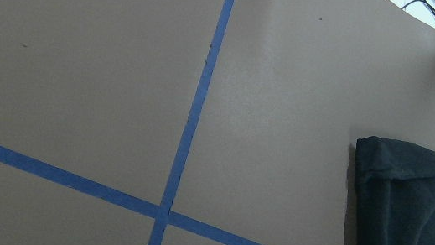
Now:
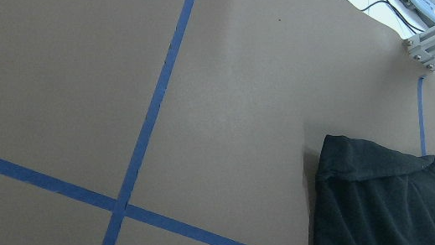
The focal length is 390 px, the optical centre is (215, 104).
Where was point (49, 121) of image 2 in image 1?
[91, 123]
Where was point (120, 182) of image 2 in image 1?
[162, 188]
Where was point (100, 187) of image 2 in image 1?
[142, 193]
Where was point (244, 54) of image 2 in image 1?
[285, 55]
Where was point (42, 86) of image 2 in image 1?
[84, 87]
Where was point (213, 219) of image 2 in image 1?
[256, 228]
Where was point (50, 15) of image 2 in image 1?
[91, 13]
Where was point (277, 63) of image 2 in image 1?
[319, 64]
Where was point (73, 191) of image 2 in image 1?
[115, 197]
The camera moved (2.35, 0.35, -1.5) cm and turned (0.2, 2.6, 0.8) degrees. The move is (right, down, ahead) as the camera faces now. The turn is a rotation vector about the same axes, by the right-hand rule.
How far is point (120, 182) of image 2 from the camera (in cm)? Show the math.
Match in image 1: (162, 188)
Lens distortion: small
Corrected for the turn = (162, 188) rotated by (-0.2, -2.6, -0.8) degrees = (145, 191)
Parallax in x = 145 - 120 = 25 px
Pixels from centre = 145 - 215 = -70 px
Depth = (focal length * move right - pixels from centre * move ahead) / parallax = (390 * 2.35 - (-70) * (-1.5)) / 25 = (916.5 - 105) / 25 = 811.5 / 25 = 32.5 cm
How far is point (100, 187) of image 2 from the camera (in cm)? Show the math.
Match in image 1: (142, 193)
Lens distortion: small
Corrected for the turn = (142, 193) rotated by (-0.2, -2.6, -0.8) degrees = (125, 196)
Parallax in x = 125 - 100 = 25 px
Pixels from centre = 125 - 215 = -90 px
Depth = (focal length * move right - pixels from centre * move ahead) / parallax = (390 * 2.35 - (-90) * (-1.5)) / 25 = (916.5 - 135) / 25 = 781.5 / 25 = 31.3 cm
